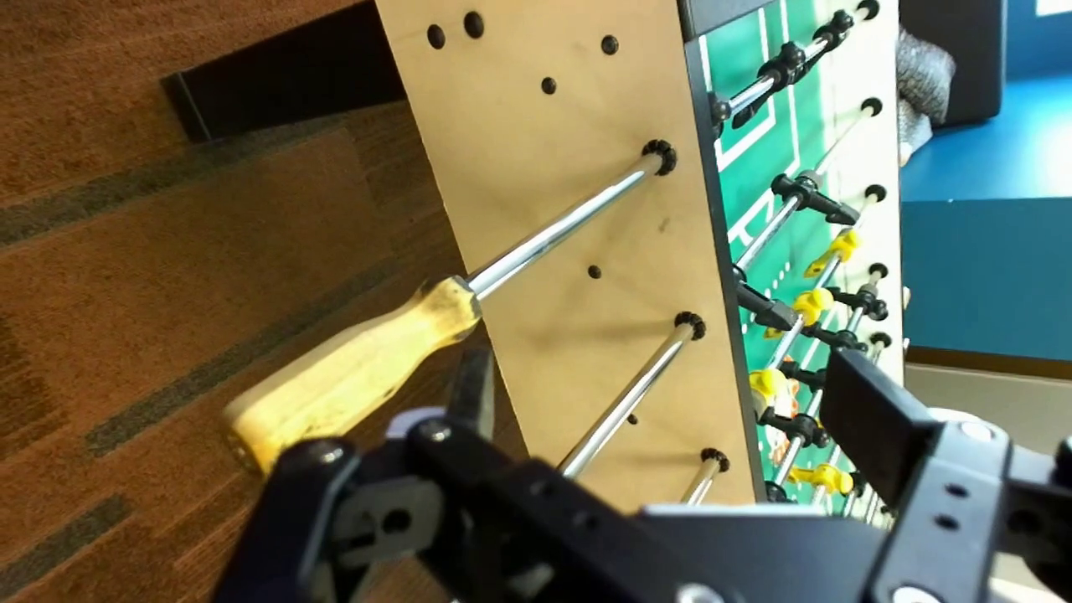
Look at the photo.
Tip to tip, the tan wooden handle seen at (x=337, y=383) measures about one hundred twenty-four millimetres.
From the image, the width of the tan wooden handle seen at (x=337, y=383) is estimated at thirty-six millimetres.
